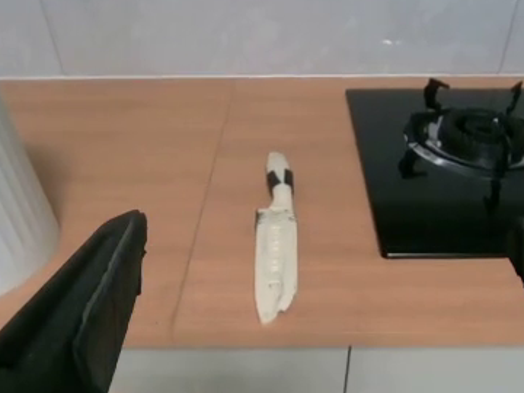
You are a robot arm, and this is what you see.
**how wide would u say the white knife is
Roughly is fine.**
39 mm

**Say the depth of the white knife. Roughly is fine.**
467 mm

